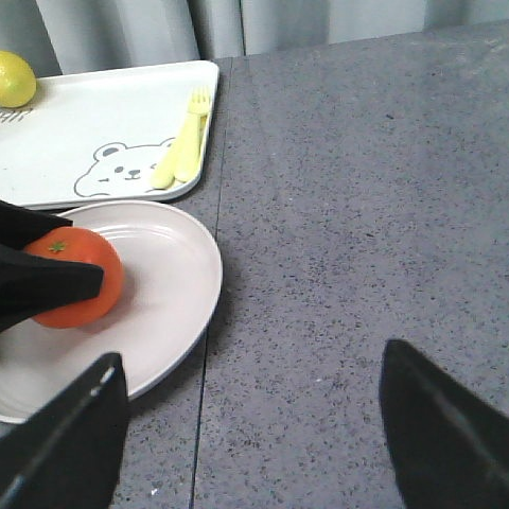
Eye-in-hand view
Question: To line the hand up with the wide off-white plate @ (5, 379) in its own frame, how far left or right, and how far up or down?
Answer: Left by 16.7 centimeters and down by 13.9 centimeters.

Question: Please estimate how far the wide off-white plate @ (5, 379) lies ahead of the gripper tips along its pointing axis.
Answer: 19.9 centimeters.

